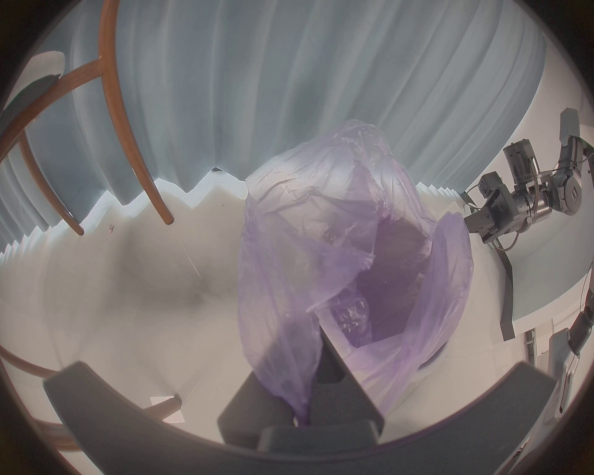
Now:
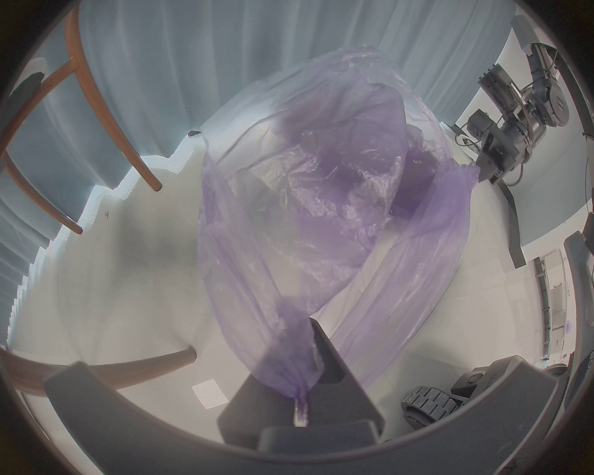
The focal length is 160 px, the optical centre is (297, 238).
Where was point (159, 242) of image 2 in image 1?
[160, 281]
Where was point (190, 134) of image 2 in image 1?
[213, 170]
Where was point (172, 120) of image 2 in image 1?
[199, 153]
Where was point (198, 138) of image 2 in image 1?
[220, 176]
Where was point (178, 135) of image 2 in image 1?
[201, 171]
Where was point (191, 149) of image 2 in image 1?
[210, 186]
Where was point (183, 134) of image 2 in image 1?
[207, 170]
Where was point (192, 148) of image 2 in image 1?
[212, 185]
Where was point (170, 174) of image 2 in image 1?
[186, 207]
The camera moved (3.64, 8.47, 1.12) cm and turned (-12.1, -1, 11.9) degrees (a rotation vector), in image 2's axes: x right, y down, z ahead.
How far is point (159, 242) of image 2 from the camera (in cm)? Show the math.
In image 1: (160, 281)
Lens distortion: too large to triangulate
Depth by eye ≈ 29.7 cm
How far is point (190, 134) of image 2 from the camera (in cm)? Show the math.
In image 1: (213, 170)
Lens distortion: too large to triangulate
Depth by eye ≈ 43.3 cm
